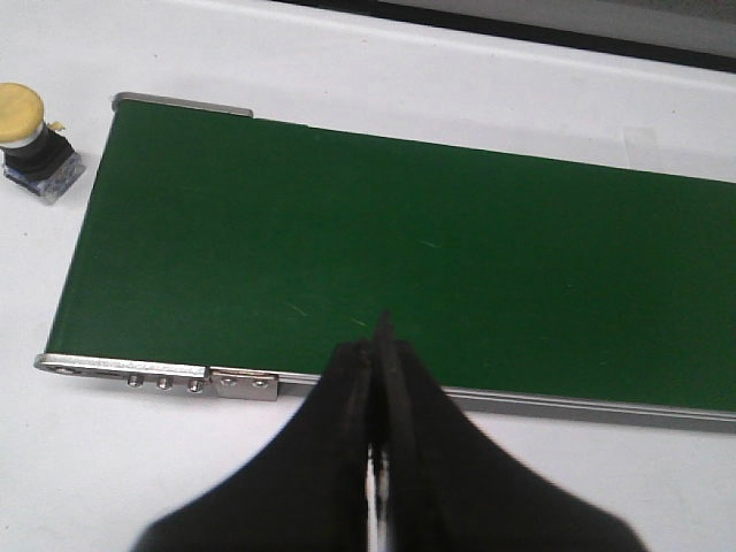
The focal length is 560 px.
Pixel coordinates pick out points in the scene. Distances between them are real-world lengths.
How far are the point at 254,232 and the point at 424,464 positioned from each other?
256mm

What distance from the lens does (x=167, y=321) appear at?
28.3 centimetres

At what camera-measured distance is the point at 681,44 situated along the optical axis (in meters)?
0.49

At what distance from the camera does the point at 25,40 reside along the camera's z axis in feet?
1.35

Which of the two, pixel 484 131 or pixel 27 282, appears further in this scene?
pixel 484 131

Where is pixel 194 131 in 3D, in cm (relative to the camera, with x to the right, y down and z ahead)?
(-10.1, -6.9, 32.9)

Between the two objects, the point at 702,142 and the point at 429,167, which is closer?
the point at 429,167

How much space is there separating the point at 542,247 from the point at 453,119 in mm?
155

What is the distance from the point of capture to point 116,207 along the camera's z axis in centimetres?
30.5

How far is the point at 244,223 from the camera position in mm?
311

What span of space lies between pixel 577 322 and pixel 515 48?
0.883 feet

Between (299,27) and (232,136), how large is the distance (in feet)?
0.56

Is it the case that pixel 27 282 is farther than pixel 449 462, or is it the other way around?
pixel 27 282

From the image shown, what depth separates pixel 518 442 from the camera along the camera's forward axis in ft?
1.16

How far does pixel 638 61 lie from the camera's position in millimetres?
498

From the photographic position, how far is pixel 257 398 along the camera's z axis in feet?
1.08

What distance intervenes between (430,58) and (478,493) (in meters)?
0.45

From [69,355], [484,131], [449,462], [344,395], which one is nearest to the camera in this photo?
[449,462]

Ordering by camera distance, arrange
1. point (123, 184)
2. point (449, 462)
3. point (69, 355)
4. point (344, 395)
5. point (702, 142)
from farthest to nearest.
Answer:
1. point (702, 142)
2. point (123, 184)
3. point (69, 355)
4. point (344, 395)
5. point (449, 462)

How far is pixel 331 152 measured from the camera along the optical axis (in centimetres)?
33.7

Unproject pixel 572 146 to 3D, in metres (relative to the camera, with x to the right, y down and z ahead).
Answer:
(0.161, -0.083, 0.450)

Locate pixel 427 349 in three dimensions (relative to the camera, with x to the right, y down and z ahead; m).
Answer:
(0.031, 0.052, 0.297)

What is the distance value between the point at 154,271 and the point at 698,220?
0.33 meters
